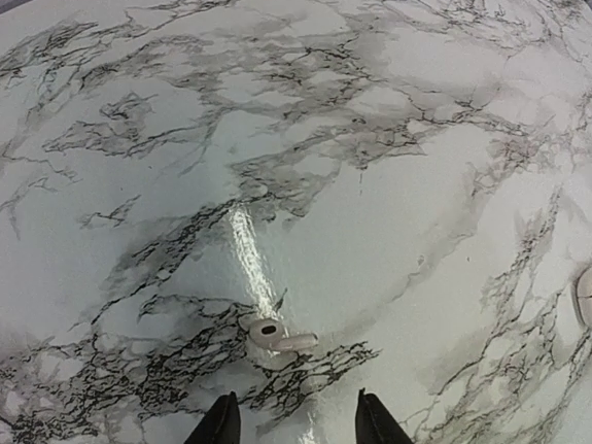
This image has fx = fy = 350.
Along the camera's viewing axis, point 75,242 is 15.7 cm out.
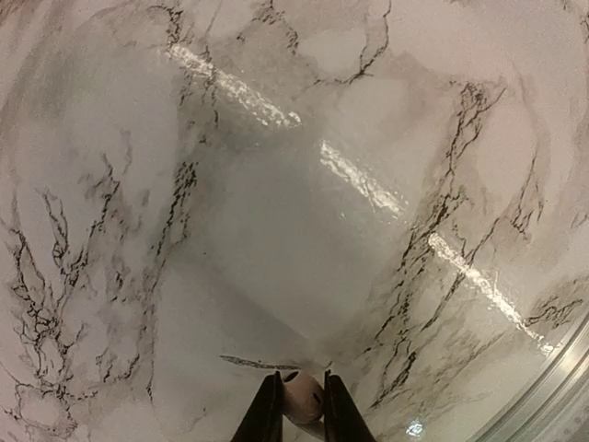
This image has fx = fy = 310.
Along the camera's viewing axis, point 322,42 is 8.0 cm out.
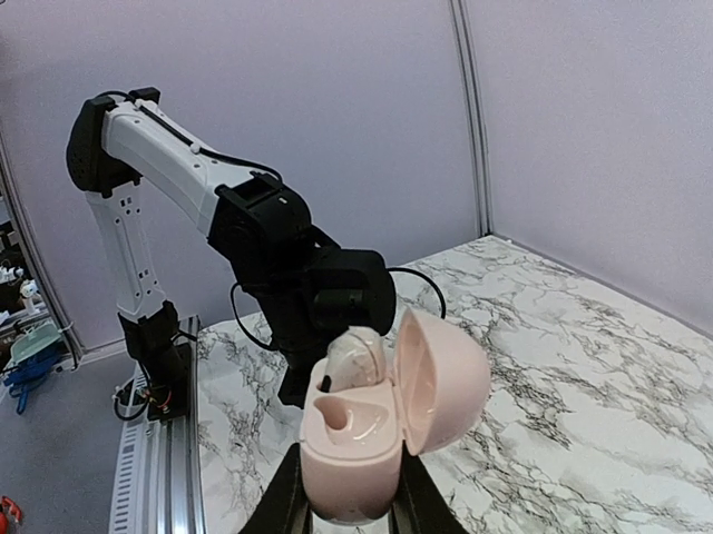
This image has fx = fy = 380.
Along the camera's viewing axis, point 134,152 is 33.6 cm out.
